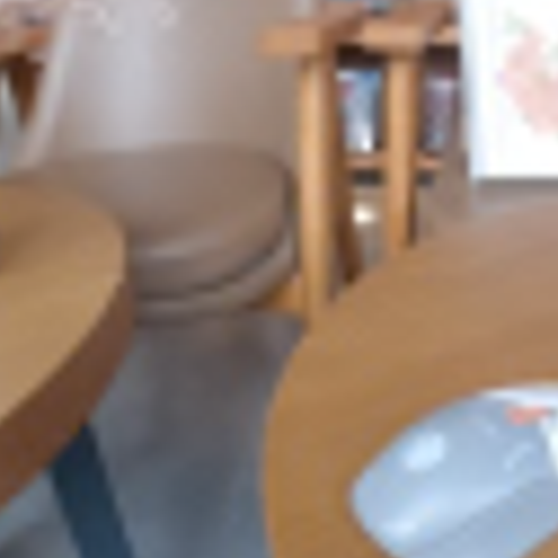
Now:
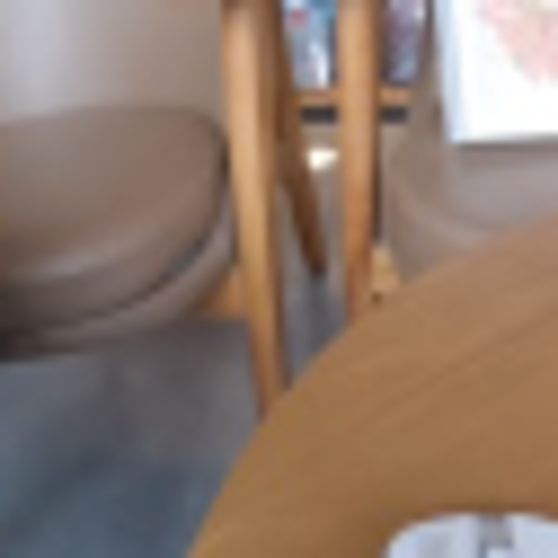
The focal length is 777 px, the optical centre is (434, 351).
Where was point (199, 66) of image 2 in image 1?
[270, 116]
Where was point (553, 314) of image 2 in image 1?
[525, 254]
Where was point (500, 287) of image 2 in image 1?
[492, 240]
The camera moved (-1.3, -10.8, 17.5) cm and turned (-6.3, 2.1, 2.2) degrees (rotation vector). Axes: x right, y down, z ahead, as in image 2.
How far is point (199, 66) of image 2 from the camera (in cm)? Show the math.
Same point in image 1: (270, 116)
Lens distortion: too large to triangulate
Depth ~ 87.4 cm
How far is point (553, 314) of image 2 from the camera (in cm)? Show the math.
Same point in image 1: (525, 254)
Lens distortion: small
Without the rotation = (525, 254) rotated by (6.3, -2.1, -2.2) degrees = (492, 163)
Parallax in y = 163 - 314 = -151 px
Pixels from centre = 163 - 351 = -188 px
Depth = (focal length * move down - pixels from centre * move ahead) / parallax = (777 * (-10.8) - (-188) * 17.5) / (-151) = (-8391.6 - (-3290)) / (-151) = -5101.6 / (-151) = 33.8 cm
